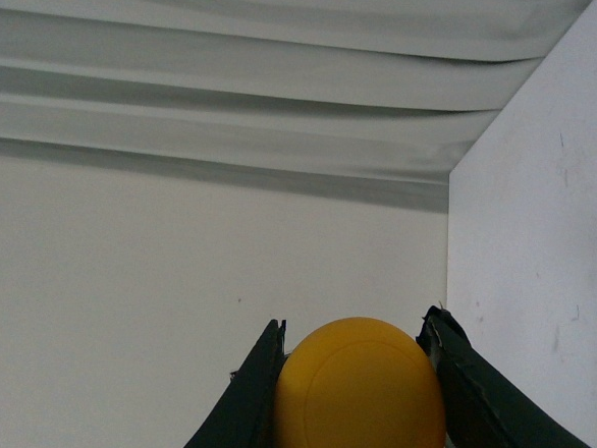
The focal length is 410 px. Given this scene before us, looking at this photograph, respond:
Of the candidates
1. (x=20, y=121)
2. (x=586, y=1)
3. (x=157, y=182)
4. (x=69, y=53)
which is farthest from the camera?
(x=157, y=182)

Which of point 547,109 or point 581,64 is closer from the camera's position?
point 581,64

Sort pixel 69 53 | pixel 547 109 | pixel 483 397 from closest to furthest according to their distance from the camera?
pixel 483 397, pixel 547 109, pixel 69 53

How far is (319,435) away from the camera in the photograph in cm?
7.3

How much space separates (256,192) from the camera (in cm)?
87.5

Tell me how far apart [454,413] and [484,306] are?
63.7 centimetres

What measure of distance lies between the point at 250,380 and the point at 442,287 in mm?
821

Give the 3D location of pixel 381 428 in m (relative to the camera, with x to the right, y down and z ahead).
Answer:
(0.016, 0.039, 0.075)

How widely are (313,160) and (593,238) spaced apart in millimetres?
527

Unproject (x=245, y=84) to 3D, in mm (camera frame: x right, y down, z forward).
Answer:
(-78, -204, 596)

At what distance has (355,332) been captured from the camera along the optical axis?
8.3 centimetres

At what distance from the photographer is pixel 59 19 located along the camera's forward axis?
50.4 centimetres

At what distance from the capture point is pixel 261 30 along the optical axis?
1.631 ft

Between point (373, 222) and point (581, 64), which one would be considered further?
point (373, 222)

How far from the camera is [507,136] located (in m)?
0.623

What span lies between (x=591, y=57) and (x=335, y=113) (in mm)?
343

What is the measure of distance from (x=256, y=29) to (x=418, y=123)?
0.327 m

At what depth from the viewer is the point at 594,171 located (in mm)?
423

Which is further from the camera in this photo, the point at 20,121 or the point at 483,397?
the point at 20,121

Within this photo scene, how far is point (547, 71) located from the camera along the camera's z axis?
1.746 ft

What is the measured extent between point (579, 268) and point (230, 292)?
60.3 cm

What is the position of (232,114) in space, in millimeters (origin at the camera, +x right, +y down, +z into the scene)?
(-109, -182, 681)

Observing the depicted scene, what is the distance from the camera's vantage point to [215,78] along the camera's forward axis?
590mm
